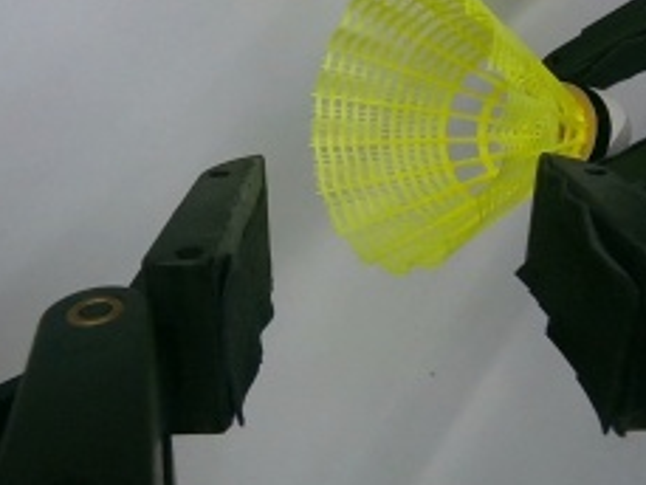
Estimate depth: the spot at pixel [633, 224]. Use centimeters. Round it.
I'd say 8 cm.
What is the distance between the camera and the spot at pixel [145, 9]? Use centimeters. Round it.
24 cm from the camera.
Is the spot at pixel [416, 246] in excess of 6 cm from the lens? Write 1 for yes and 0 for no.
1
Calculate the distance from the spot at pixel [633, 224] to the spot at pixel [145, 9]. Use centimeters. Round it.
Around 21 cm, point to point.
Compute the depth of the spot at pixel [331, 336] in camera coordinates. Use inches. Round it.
About 9 in.
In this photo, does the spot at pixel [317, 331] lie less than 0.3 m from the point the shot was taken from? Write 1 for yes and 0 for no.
1
